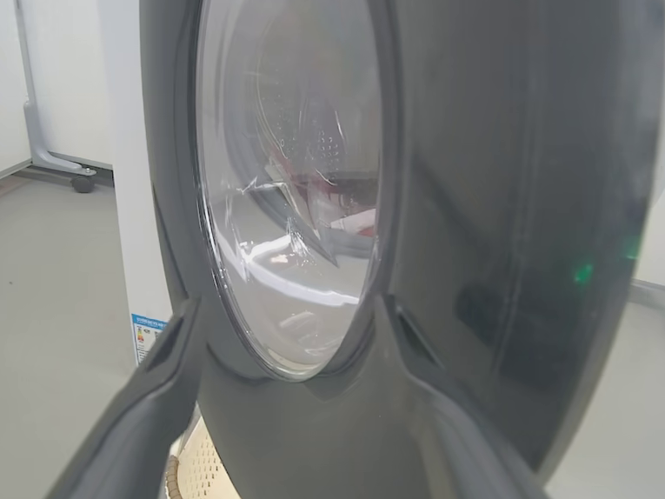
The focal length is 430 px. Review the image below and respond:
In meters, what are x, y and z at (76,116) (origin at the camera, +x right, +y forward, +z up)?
(-0.665, 1.041, 0.347)

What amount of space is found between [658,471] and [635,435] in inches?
2.95

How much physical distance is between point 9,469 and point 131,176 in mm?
374

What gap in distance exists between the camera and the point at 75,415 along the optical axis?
1.718 ft

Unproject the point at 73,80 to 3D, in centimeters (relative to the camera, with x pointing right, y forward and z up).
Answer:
(-64.2, 99.4, 42.3)

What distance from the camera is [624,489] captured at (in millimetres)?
727

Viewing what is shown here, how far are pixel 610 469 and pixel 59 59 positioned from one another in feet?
4.733

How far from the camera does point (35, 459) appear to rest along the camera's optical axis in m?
0.461

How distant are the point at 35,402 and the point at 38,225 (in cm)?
44.9

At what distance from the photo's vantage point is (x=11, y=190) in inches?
34.77

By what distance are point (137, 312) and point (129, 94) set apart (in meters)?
0.299

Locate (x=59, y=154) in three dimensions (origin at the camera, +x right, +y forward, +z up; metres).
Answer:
(-0.745, 1.090, 0.263)

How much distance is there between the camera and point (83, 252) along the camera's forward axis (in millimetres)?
791

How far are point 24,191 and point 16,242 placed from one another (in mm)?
211

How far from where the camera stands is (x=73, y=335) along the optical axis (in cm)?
62.5

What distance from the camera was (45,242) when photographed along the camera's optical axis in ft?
2.560

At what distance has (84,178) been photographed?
3.346ft

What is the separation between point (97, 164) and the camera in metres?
1.096
